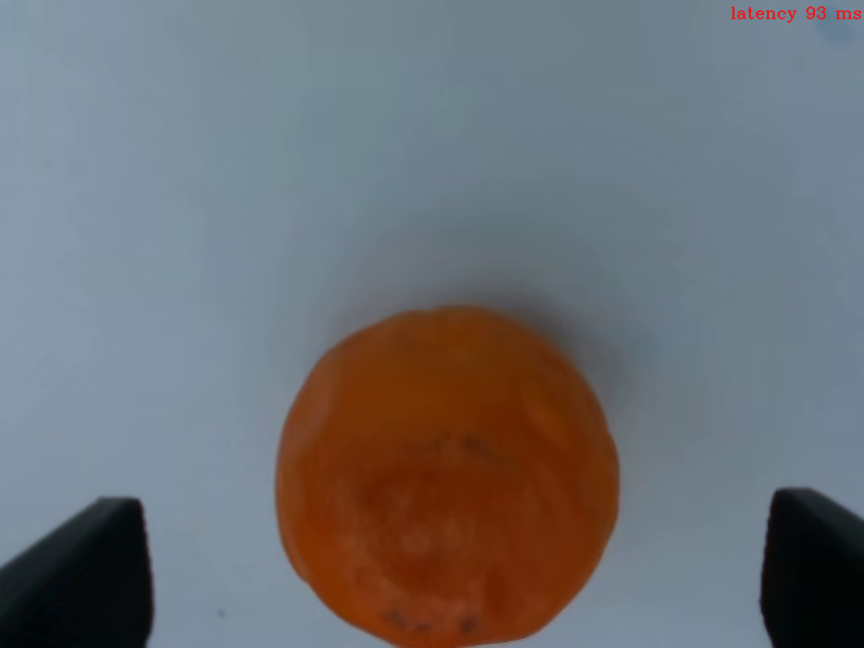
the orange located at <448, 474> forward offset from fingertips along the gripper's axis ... 35 millimetres
